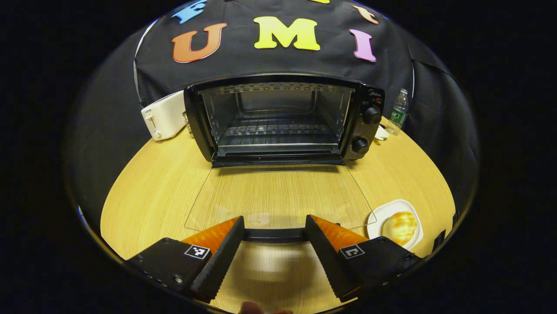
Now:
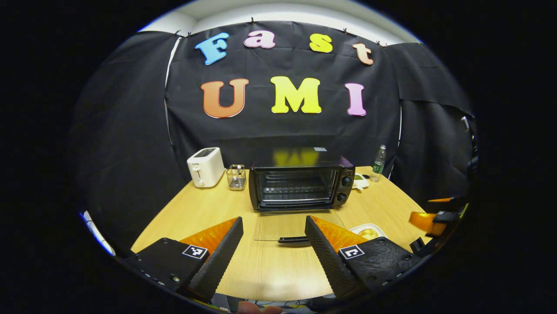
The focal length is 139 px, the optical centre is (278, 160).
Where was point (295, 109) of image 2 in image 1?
[285, 44]
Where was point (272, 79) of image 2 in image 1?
[256, 19]
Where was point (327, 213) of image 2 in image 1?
[333, 172]
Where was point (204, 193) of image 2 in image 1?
[163, 147]
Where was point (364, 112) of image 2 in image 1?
[373, 59]
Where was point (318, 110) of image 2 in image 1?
[316, 47]
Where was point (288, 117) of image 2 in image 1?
[277, 53]
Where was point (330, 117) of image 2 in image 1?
[331, 57]
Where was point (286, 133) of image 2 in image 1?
[274, 69]
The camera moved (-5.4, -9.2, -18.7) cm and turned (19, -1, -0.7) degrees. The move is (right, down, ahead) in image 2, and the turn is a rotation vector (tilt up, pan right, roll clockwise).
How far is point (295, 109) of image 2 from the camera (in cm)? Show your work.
Match in image 1: (285, 44)
Lens distortion: too large to triangulate
Depth by eye ≈ 79.2 cm
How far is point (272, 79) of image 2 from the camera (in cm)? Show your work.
Match in image 1: (256, 19)
Lens distortion: too large to triangulate
Depth by eye ≈ 72.5 cm
